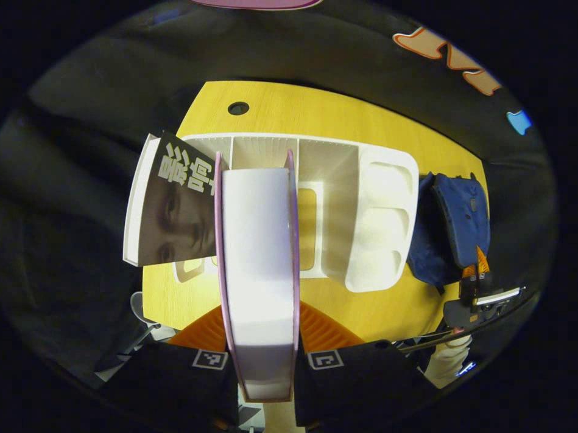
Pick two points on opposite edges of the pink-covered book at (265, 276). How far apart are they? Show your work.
Actual size: about 4.2 cm
Edge pixels: (219, 278), (299, 276)
Size in the image = sqrt((299 - 219)^2 + (278 - 276)^2) = 80 px
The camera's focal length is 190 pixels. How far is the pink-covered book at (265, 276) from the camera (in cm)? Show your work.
Depth = focal length * actual size / size in the image = 190 * 4.2 / 80 = 10.0 cm
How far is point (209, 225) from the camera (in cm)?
28.5
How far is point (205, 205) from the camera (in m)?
0.269
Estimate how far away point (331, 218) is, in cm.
37.3
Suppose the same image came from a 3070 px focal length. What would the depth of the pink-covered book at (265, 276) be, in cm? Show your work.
Depth = focal length * actual size / size in the image = 3070 * 4.2 / 80 = 161.2 cm
